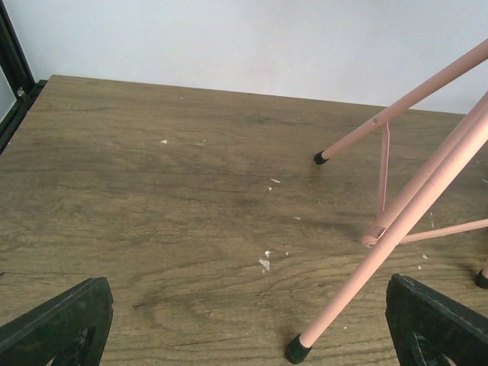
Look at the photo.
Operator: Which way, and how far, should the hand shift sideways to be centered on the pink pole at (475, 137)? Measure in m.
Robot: Right 0.150 m.
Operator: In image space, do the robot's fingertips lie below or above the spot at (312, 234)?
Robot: Below.
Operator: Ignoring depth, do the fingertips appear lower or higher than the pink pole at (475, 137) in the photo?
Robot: Lower.
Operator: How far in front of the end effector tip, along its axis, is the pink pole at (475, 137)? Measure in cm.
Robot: About 11.9 cm.
